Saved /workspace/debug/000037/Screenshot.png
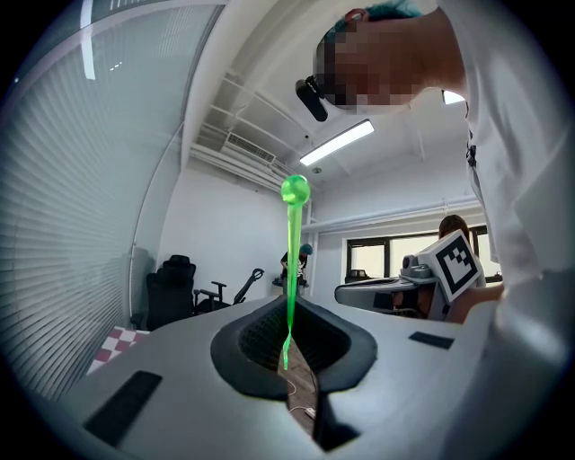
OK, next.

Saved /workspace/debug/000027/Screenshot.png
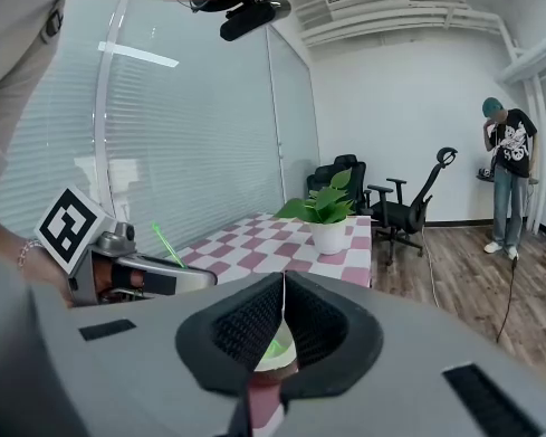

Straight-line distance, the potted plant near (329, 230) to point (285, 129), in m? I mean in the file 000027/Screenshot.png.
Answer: 1.18
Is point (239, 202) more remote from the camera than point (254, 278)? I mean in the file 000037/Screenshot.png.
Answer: yep
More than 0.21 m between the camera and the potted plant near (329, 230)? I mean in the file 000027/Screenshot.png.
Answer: yep
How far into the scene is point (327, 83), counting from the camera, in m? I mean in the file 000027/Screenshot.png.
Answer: 1.85
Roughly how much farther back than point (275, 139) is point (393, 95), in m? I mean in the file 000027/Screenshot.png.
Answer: 0.31
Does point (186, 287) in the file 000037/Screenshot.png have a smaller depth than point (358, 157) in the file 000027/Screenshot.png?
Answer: yep
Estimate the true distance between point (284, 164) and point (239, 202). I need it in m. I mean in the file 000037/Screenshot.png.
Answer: 1.26
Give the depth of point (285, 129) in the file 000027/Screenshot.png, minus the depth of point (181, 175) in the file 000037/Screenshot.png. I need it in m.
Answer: -0.60
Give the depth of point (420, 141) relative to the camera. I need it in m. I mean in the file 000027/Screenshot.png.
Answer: 1.52
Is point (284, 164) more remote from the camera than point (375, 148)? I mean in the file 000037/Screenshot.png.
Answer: yep
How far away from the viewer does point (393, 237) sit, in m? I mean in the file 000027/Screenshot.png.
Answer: 1.48
